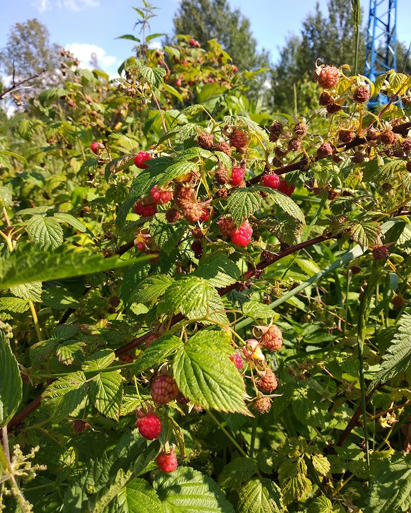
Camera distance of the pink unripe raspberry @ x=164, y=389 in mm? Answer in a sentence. Measured from the camera, the pink unripe raspberry @ x=164, y=389 is 259 mm away.
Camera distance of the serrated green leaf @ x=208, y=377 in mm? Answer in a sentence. Measured from the camera, the serrated green leaf @ x=208, y=377 is 241 mm away.
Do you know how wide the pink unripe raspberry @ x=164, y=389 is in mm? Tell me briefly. Width-wise, the pink unripe raspberry @ x=164, y=389 comes in at 16 mm.
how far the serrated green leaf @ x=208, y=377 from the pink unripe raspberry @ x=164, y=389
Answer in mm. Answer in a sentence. The serrated green leaf @ x=208, y=377 and the pink unripe raspberry @ x=164, y=389 sit about 32 mm from each other.
